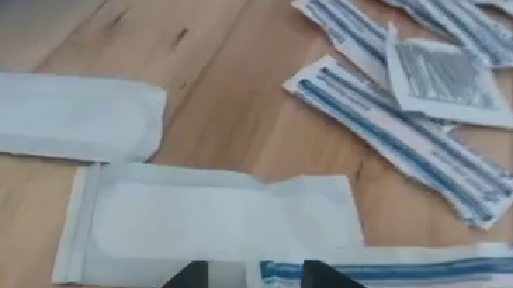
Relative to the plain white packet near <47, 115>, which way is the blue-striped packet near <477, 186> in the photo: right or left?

right

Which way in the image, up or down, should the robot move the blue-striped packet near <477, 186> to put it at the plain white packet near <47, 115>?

up

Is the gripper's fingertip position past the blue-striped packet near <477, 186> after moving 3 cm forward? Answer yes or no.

no

